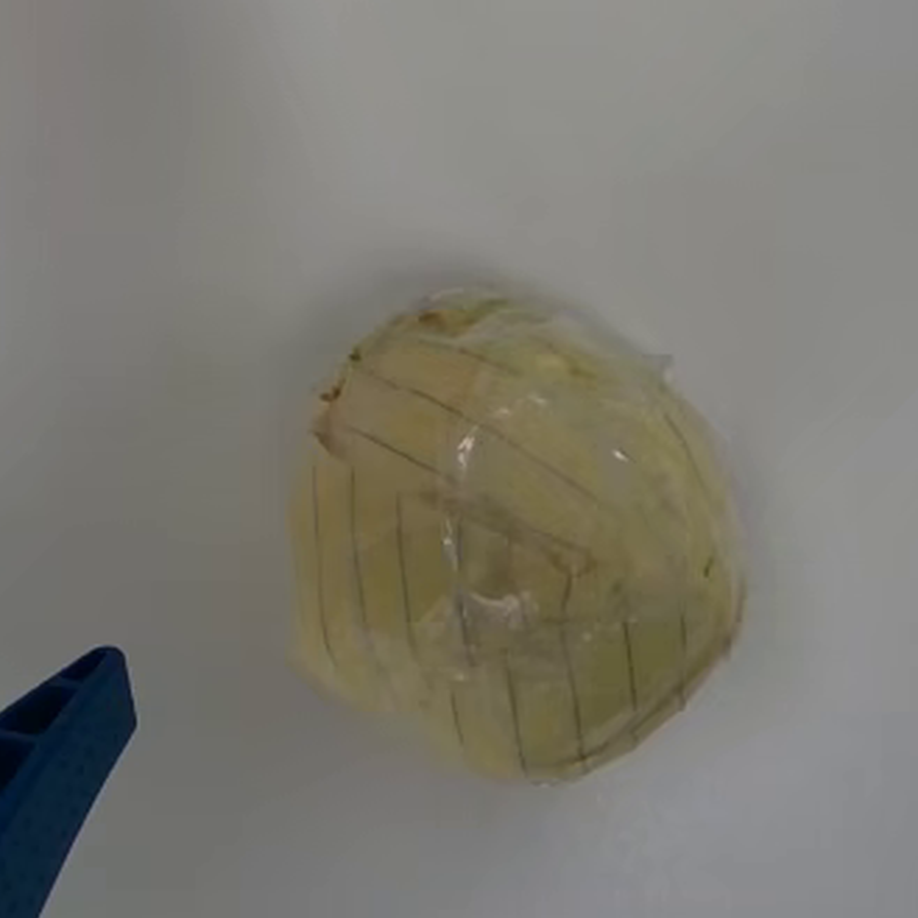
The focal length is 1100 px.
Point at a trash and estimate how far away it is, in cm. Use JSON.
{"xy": [514, 528], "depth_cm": 13.2}
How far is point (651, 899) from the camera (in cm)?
18.9
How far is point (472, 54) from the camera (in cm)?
19.6
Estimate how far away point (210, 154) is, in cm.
18.9
